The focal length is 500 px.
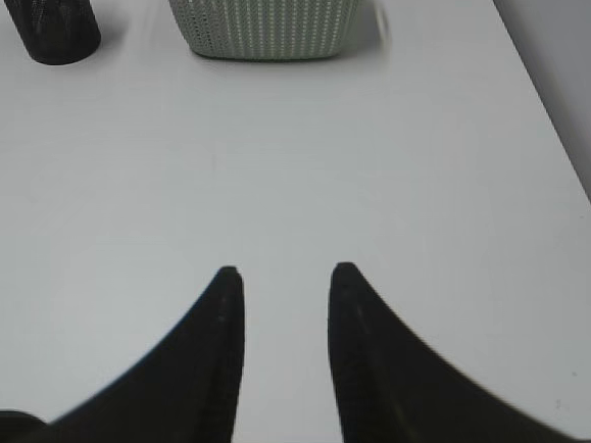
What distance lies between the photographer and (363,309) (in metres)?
0.096

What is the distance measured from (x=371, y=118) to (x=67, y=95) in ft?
0.926

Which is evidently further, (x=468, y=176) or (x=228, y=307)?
(x=468, y=176)

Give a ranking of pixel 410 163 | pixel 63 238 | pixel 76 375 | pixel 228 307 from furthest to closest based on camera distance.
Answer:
pixel 410 163
pixel 63 238
pixel 76 375
pixel 228 307

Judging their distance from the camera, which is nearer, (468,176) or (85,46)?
(468,176)

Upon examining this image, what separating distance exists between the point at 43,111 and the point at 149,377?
0.448 metres

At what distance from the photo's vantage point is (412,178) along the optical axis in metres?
0.413

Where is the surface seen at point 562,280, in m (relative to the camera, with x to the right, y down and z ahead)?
(0.191, 0.042, 0.363)

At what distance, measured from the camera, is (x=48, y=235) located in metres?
0.377

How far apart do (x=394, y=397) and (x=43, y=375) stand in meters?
0.312

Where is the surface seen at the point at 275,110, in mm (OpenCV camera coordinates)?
(-19, -102, 457)

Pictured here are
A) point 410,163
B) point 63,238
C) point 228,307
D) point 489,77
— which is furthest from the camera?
point 489,77

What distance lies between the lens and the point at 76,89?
1.544 ft

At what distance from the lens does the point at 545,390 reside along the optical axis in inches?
12.62

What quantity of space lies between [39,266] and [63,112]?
16.1cm

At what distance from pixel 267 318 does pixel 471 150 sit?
0.230m

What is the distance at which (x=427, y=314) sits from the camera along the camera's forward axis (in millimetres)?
346

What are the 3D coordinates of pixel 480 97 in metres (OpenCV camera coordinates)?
(0.174, -0.117, 0.470)

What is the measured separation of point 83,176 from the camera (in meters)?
0.410

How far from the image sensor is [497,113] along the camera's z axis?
458 mm

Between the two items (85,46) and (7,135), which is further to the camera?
(85,46)

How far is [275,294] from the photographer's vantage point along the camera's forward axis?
35.2 cm

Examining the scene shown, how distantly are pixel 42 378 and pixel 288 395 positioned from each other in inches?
6.05
